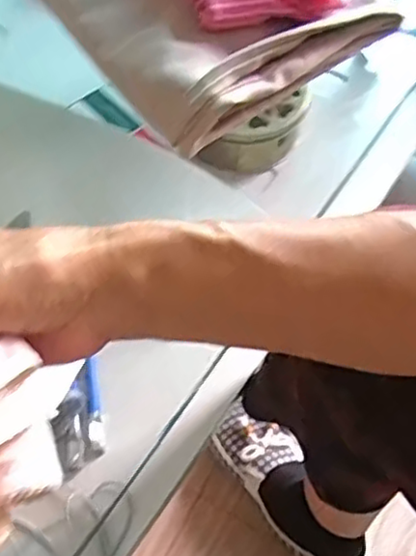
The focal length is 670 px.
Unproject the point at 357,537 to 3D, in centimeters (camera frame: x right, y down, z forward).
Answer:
(14.7, 25.6, 67.4)

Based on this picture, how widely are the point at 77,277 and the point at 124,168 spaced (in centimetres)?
41.2

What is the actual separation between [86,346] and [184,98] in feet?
0.62

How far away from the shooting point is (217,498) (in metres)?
0.76

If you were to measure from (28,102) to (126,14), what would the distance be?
0.25m

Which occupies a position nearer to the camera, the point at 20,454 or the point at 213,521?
the point at 20,454

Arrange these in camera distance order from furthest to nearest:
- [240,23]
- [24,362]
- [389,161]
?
[389,161], [240,23], [24,362]

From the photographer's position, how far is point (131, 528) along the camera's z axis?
0.49m

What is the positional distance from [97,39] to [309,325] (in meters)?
0.27

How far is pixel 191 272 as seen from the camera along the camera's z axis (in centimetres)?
29.2

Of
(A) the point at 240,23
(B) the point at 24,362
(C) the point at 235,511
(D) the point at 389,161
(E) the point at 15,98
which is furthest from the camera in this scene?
(D) the point at 389,161

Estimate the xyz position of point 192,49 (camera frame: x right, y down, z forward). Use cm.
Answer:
(-1.0, -14.8, 44.4)

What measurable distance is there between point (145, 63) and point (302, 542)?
498 millimetres

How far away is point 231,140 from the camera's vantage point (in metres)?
0.72

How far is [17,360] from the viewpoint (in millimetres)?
268

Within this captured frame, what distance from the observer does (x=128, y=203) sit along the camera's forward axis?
678 millimetres

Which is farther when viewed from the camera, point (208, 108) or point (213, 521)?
point (213, 521)

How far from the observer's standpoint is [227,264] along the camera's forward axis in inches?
11.58

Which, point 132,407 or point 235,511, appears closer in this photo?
point 132,407

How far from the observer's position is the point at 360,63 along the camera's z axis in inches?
41.91

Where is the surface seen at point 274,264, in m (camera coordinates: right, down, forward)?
(0.029, -0.006, 0.298)

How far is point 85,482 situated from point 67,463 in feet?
0.07

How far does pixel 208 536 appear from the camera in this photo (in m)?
0.75
